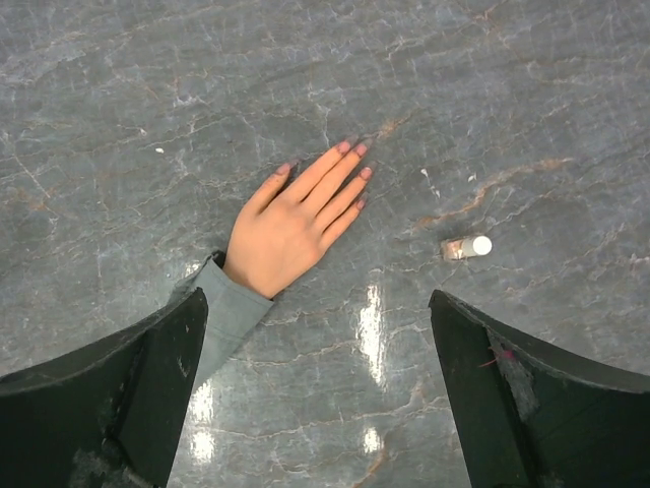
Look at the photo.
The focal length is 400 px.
Getting the white cap at pixel x=481, y=244 to the grey sleeve at pixel x=236, y=309 means moving it which way on screen, right or left? left
Would the gripper's fingertips be short of the white cap at pixel x=481, y=244 after a 0.098 m push forward? yes
